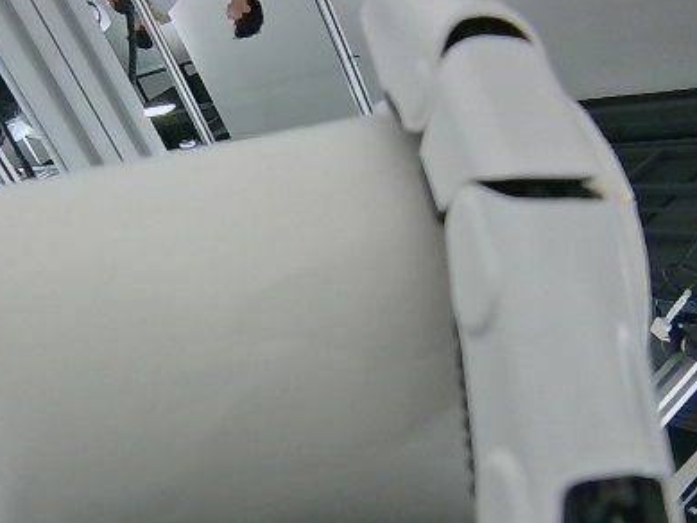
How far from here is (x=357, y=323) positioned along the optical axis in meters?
0.10

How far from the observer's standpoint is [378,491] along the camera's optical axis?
108 millimetres

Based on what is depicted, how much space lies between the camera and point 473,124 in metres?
0.09

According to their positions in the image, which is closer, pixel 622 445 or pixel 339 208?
pixel 622 445

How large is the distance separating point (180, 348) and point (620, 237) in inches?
2.10

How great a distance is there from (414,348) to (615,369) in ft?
0.09

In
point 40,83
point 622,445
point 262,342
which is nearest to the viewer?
point 622,445

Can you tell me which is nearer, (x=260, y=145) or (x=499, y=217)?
(x=499, y=217)

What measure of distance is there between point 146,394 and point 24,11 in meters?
0.42

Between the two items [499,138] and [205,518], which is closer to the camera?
[499,138]

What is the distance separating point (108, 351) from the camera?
10.5cm

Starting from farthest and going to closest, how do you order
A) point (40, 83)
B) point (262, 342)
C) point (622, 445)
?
point (40, 83)
point (262, 342)
point (622, 445)

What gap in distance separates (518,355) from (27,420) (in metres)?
0.07

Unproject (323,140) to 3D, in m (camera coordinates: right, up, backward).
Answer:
(-0.003, 0.016, -0.113)

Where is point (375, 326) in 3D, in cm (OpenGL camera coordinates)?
(0.3, -0.8, -10.4)

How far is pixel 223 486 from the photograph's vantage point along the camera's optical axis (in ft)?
0.35

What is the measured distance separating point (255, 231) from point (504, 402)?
41mm

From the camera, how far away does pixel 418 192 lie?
0.11m

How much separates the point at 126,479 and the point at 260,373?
0.03 m

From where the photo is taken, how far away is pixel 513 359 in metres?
0.08

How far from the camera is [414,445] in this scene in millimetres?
106

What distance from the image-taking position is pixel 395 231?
105 millimetres

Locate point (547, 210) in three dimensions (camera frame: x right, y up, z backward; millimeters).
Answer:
(20, 5, -86)
